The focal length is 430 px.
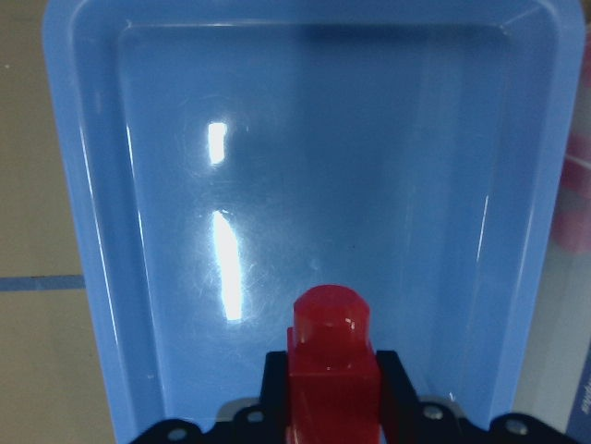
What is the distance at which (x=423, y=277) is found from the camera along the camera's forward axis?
28.4 cm

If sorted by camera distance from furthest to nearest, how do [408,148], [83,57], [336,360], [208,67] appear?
[408,148], [208,67], [83,57], [336,360]

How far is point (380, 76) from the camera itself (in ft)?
0.79

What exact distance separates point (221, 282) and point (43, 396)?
0.506 ft

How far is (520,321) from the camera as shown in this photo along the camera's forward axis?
0.882 ft

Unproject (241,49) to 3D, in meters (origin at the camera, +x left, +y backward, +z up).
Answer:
(0.030, -0.230, 0.094)

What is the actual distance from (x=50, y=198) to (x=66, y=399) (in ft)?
0.48

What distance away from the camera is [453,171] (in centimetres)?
26.1

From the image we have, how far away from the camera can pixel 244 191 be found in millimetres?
257

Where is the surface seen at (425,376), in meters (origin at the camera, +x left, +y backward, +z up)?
(-0.093, -0.313, -0.112)

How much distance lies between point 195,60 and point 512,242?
0.21 metres

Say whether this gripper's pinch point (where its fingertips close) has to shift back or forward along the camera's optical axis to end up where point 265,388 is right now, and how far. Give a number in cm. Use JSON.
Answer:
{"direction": "back", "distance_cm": 3.0}

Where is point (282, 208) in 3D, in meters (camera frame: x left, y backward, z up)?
(0.010, -0.262, 0.009)

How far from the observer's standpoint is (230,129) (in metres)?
0.24

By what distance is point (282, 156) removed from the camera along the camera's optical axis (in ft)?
0.82

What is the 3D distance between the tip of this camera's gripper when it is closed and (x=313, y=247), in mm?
120

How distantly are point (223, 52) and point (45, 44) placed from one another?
0.280ft

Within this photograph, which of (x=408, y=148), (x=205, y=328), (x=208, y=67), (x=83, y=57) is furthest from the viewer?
(x=205, y=328)

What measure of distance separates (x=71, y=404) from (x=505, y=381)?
0.30 meters

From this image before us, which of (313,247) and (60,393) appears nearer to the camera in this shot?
(313,247)

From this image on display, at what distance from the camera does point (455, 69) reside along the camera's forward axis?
0.24 meters

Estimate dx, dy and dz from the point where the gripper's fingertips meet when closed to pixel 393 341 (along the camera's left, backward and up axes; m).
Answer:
(-0.055, -0.140, -0.025)

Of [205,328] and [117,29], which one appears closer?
[117,29]

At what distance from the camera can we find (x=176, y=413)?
1.013 ft

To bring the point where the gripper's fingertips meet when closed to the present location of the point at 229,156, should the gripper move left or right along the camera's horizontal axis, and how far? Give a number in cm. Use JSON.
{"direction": "left", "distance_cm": 5.2}

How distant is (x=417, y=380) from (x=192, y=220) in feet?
0.65

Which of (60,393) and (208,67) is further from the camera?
(60,393)
